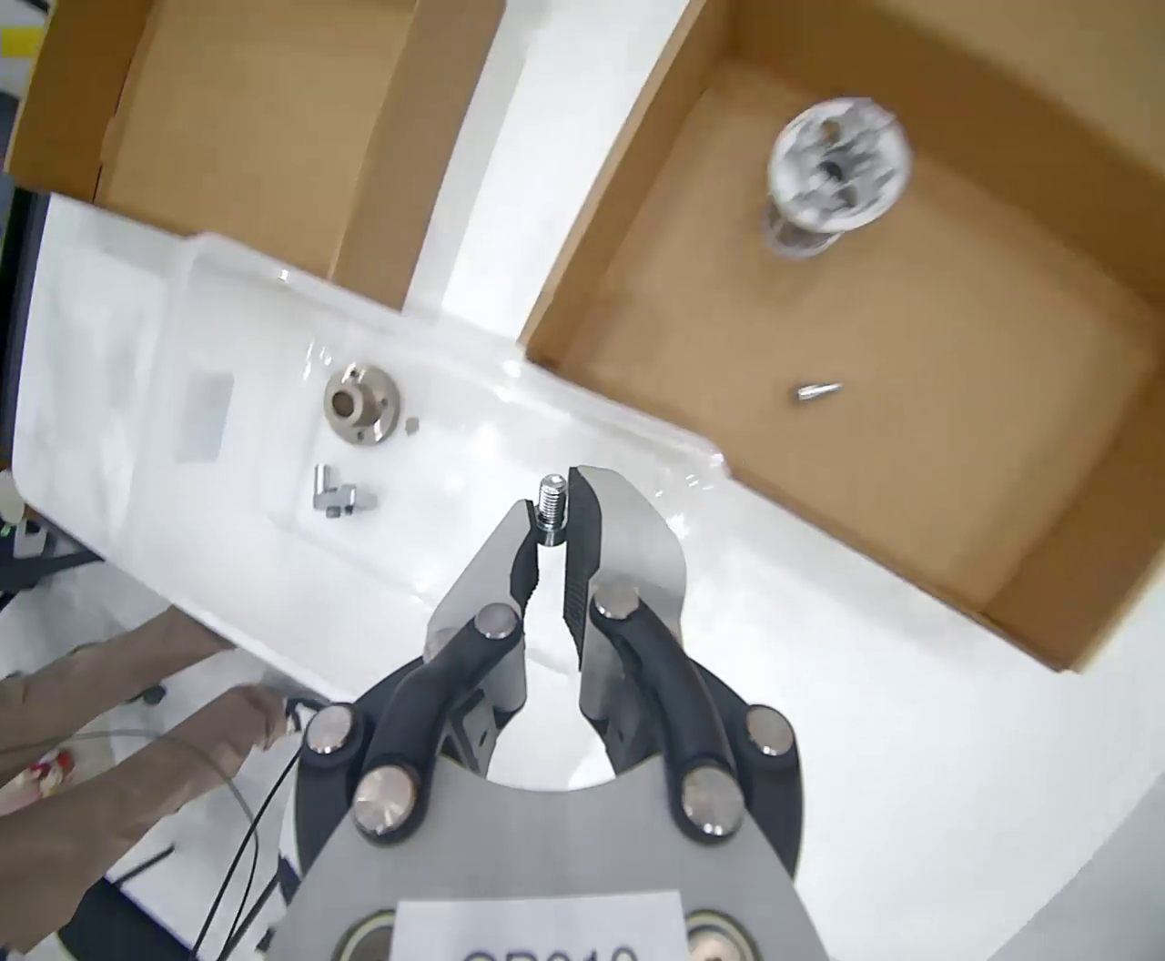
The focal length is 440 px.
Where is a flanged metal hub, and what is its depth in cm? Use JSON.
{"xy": [359, 400], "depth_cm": 29.2}
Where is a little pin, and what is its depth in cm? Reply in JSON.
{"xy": [815, 391], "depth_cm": 24.9}
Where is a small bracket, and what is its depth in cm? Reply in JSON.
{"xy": [334, 492], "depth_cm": 31.9}
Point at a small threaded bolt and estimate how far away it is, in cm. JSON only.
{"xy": [551, 511], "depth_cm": 12.5}
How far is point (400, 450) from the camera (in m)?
0.319
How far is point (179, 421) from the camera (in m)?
0.354
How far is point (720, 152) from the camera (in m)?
0.243
